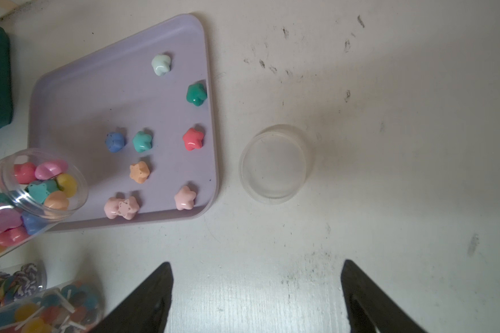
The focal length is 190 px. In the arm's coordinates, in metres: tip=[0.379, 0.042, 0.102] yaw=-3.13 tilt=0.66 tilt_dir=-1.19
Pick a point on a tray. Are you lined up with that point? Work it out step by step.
Tray: pixel (92, 100)
Going straight down, the gripper lands at: (279, 236)
Error right in the picture ≈ -0.267 m
Error up in the picture ≈ 0.161 m
Picture right, in the arm's axes = (cos(yaw), sin(yaw)) = (cos(-3.13), sin(-3.13)) = (-1.000, -0.012)
Picture up, in the arm's axes = (-sin(yaw), cos(yaw)) = (0.012, -1.000)
Move = error right × picture right + error up × picture up = -0.267 × (-1.000, -0.012) + 0.161 × (0.012, -1.000) = (0.269, -0.158) m
Goal = tip + move = (0.379, 0.042) + (0.269, -0.158) = (0.648, -0.116) m
Distance to move = √(0.269² + (-0.158)²) = 0.312 m
Lined up (within 0.02 m)? 0.312 ≥ 0.02, so no
